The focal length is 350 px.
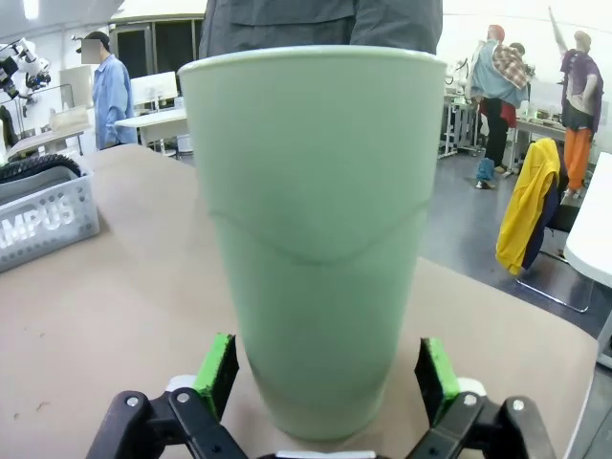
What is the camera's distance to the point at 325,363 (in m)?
0.107

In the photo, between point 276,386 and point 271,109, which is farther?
point 276,386

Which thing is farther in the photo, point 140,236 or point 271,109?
point 140,236

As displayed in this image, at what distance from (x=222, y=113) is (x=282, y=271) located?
4.2cm

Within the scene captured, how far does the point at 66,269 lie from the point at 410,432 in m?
0.364

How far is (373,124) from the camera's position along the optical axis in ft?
0.229

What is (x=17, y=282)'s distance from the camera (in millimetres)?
303

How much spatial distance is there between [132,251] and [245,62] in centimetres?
33.1

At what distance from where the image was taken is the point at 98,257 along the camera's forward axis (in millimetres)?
342

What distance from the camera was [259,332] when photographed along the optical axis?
10.8cm

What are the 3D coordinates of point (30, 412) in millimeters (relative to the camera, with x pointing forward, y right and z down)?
(154, -172, 110)

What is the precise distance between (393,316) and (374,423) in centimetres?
6.8

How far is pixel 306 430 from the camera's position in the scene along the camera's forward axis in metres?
0.130

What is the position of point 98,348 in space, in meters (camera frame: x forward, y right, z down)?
(0.209, -0.141, 0.076)

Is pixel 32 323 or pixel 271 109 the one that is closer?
pixel 271 109

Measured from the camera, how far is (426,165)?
0.086m

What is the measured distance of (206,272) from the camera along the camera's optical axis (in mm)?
291
